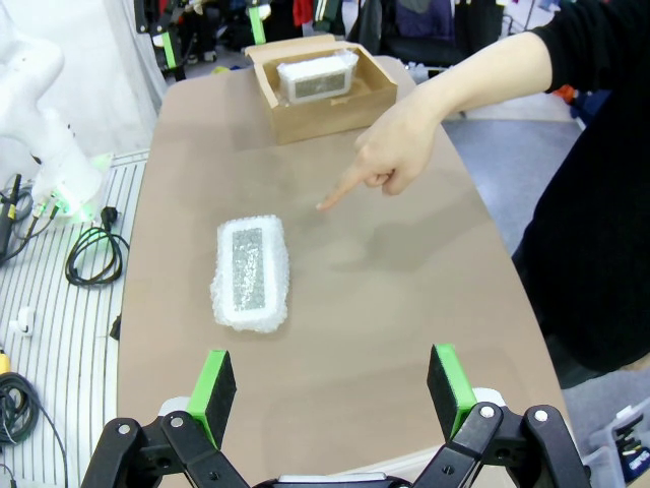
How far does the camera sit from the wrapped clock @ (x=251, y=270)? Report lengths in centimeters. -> approximately 45.4 centimeters
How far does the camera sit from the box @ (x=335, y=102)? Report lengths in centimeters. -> approximately 62.5 centimeters
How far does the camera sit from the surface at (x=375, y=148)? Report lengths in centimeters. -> approximately 39.7 centimeters
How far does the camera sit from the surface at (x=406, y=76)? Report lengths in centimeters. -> approximately 81.7 centimeters
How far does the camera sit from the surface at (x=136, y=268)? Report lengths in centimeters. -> approximately 52.8 centimeters
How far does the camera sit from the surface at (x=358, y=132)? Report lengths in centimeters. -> approximately 69.2 centimeters
